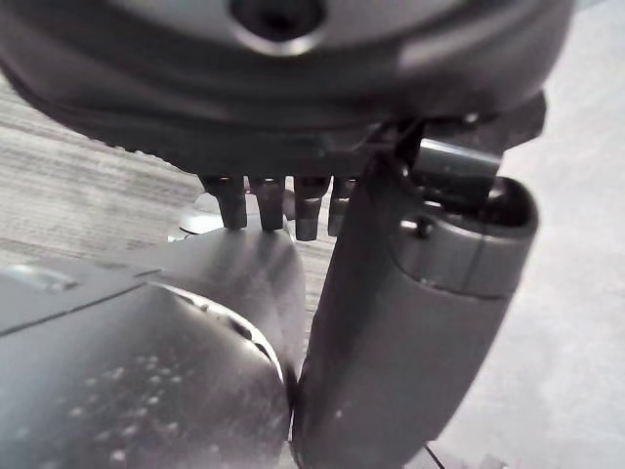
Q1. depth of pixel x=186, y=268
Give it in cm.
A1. The camera is 9 centimeters from pixel x=186, y=268.

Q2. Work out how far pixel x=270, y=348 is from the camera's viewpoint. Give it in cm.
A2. Maybe 8 centimeters.

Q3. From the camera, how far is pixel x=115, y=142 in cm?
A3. Pixel x=115, y=142 sits about 7 centimeters away.

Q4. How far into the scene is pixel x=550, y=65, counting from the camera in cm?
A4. The camera is 5 centimeters from pixel x=550, y=65.

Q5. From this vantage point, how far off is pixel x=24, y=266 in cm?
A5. That's 7 centimeters.

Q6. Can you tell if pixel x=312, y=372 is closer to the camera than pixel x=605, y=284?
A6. Yes

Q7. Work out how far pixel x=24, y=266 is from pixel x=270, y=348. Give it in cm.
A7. My estimate is 6 centimeters.

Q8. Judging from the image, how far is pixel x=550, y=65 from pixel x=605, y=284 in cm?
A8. It comes to 52 centimeters.

